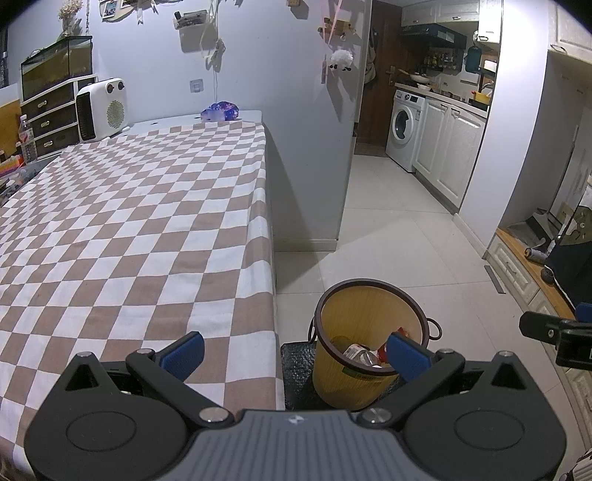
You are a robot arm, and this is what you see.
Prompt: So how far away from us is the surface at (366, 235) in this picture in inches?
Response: 65.5 in

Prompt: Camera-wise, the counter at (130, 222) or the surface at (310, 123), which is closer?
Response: the counter at (130, 222)

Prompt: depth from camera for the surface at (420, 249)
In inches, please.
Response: 62.8 in

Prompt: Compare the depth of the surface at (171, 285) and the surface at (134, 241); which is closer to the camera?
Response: the surface at (171, 285)

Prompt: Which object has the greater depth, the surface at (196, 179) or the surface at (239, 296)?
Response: the surface at (196, 179)

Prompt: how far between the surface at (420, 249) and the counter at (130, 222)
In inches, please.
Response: 63.3 in

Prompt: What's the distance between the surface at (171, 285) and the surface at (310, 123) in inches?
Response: 41.1 in

